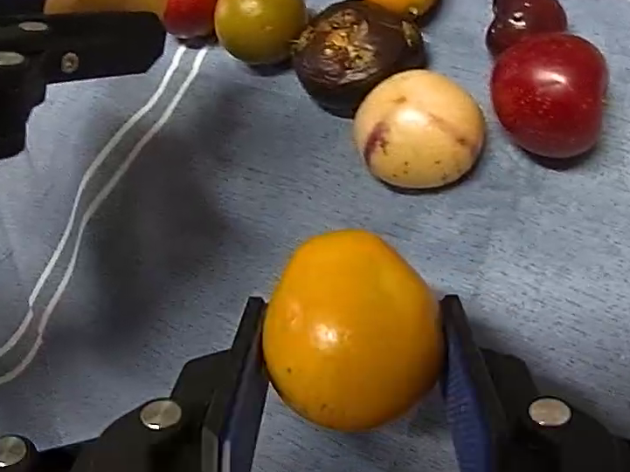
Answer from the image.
To drag a cursor across this photo from the dark red fruit at x=550, y=80 to the orange at x=352, y=329, which way would you move the mouse, right or left?
left
In pixel coordinates with the origin at the top-left and y increasing downward, which has the smaller y value: the orange at x=352, y=329 or the dark red fruit at x=550, y=80?
the dark red fruit
A person stands opposite the camera, facing it. Is 'reach right from the dark red fruit at x=550, y=80' the right advice for getting the orange at x=352, y=329?
yes
If the gripper always grabs whichever remaining object is closest to the camera, would it grab the dark red fruit at x=550, y=80 later than the orange at x=352, y=329?
yes
Reading the picture upward from its lower edge, which comes last, the dark red fruit at x=550, y=80 or the orange at x=352, y=329?
the dark red fruit
